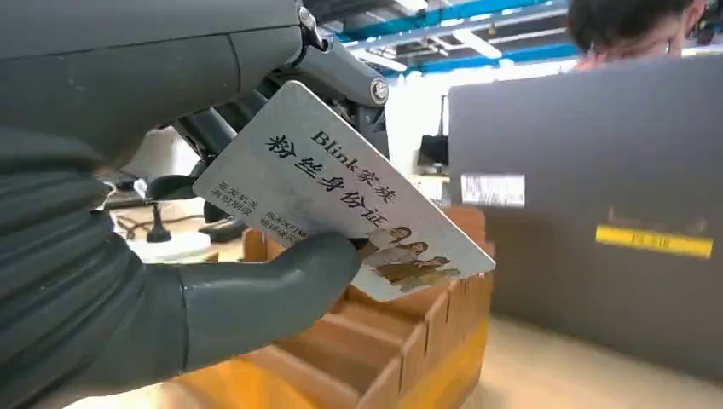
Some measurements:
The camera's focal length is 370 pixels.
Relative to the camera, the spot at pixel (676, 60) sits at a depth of 27.0cm.
